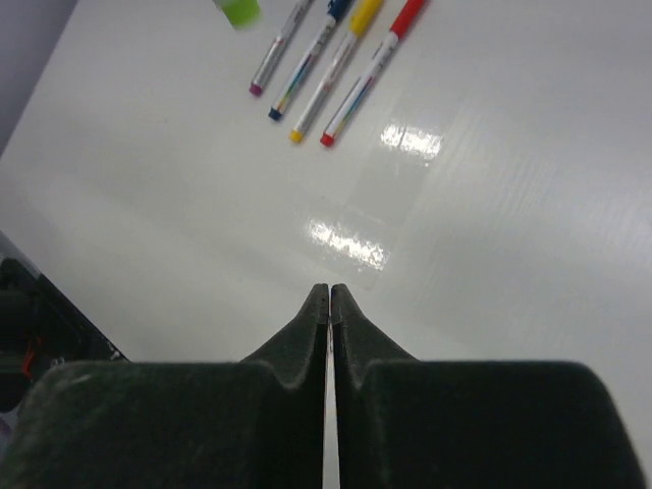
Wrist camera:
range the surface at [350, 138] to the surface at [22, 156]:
49.8 centimetres
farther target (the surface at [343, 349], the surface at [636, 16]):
the surface at [636, 16]
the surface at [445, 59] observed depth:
29.3 centimetres
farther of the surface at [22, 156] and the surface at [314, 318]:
the surface at [22, 156]
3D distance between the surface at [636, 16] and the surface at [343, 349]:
29.2 centimetres
